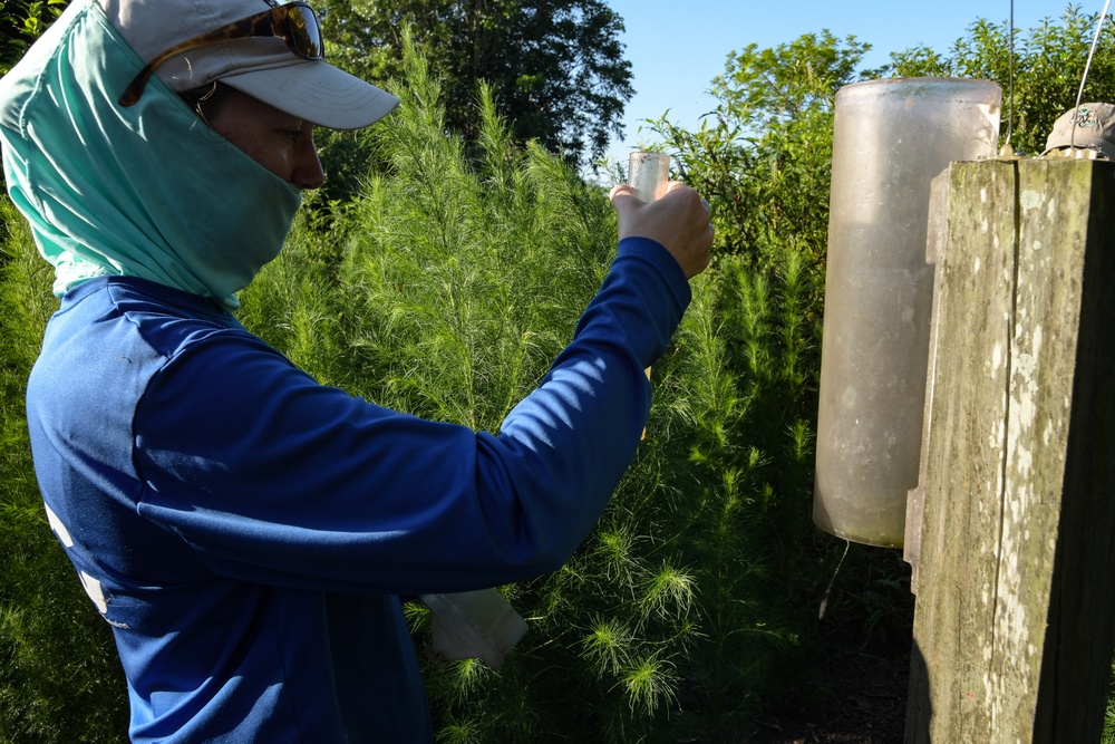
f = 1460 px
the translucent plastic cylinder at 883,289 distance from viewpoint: 108 centimeters
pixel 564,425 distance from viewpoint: 75 centimeters
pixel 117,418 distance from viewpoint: 72 centimeters
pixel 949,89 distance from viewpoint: 101 centimeters
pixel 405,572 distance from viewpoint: 74 centimeters
